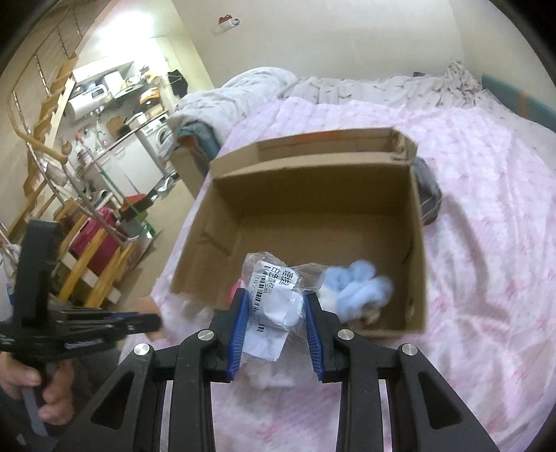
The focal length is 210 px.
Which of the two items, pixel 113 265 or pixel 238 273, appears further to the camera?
pixel 113 265

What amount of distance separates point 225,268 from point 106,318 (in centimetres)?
23.5

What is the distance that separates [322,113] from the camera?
0.724m

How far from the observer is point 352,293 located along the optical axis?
0.650 ft

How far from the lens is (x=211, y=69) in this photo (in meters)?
1.315

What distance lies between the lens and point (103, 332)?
3.83 inches

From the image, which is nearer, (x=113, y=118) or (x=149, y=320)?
(x=149, y=320)

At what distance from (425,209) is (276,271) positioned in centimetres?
27.1

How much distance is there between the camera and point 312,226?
1.074ft

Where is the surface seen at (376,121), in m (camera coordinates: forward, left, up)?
(0.546, -0.317, 0.377)

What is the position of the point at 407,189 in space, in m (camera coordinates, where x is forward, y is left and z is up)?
(0.218, -0.157, 0.062)

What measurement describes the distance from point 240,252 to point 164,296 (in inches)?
6.81

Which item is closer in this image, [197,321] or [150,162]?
[197,321]

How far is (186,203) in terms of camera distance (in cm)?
174.3

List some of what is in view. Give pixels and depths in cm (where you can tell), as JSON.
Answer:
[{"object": "blue plush", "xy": [358, 288], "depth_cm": 20.0}, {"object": "clear labelled bag", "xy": [278, 296]}]

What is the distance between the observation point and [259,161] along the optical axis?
17.59 inches

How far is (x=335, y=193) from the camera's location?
280 millimetres

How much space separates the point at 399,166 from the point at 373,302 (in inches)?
6.03
